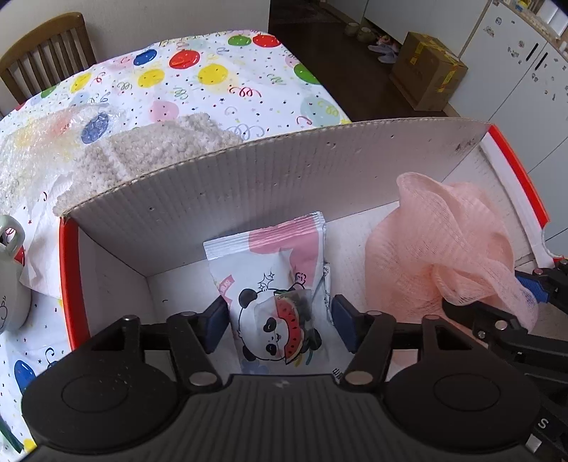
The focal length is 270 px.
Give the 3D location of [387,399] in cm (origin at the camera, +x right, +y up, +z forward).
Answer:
(2.3, -3.6, 4.7)

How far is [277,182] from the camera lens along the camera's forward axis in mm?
133

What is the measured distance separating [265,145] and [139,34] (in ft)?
3.514

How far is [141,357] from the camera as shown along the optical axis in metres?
0.066

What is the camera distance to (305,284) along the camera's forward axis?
0.141 metres

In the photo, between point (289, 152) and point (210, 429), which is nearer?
point (210, 429)

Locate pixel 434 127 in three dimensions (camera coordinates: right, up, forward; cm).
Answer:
(9.3, 6.6, 13.2)

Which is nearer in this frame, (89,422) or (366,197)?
(89,422)

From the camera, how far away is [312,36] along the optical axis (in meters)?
1.611

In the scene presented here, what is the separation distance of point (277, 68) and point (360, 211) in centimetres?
21.3

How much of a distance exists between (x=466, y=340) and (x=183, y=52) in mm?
414

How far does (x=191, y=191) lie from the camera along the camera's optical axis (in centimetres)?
11.3

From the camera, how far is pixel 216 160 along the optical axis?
0.337 feet

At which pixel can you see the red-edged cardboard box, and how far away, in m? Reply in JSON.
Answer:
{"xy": [67, 269], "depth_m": 0.079}

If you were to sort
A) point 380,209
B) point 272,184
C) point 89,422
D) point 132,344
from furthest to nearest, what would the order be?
point 380,209 → point 272,184 → point 132,344 → point 89,422

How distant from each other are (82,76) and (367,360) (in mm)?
477

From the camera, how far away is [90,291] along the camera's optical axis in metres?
0.090

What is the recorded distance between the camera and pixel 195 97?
25.3 centimetres
